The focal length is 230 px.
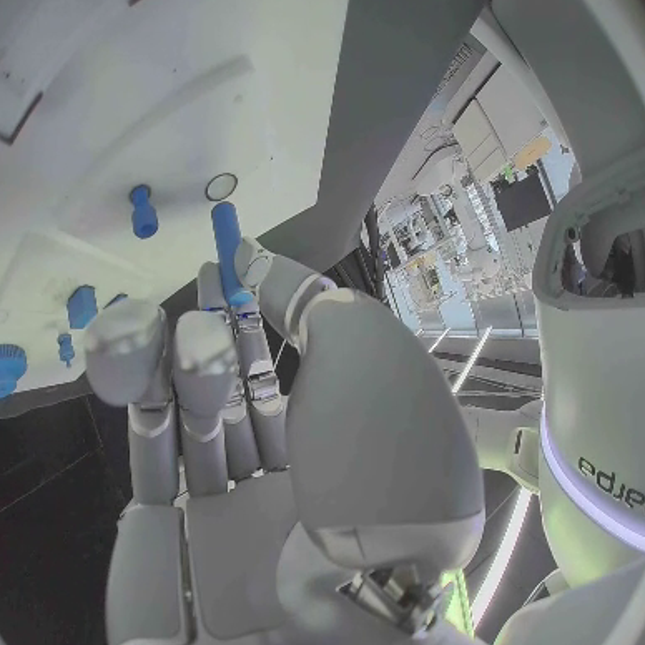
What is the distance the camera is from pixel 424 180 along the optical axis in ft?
8.05

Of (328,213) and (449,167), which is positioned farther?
(449,167)

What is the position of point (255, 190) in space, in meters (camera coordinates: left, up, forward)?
(0.050, 0.081, 0.156)

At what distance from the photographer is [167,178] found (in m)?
0.09

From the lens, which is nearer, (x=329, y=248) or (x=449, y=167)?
(x=329, y=248)

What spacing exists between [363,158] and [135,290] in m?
0.24

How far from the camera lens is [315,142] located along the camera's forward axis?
0.490 ft

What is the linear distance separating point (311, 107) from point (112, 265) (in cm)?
15.4

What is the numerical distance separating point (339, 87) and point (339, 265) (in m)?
0.57

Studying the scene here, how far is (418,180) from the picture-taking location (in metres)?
2.55

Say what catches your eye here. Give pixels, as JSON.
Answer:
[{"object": "blue peg", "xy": [225, 241]}]

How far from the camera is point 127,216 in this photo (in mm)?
91

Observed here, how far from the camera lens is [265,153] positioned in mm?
129

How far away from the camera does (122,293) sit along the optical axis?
0.455 ft

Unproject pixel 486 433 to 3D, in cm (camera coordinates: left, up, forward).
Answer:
(-31.5, -16.2, 35.0)

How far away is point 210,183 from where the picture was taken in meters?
0.12

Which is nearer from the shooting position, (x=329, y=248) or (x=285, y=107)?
(x=285, y=107)

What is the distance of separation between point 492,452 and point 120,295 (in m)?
0.56
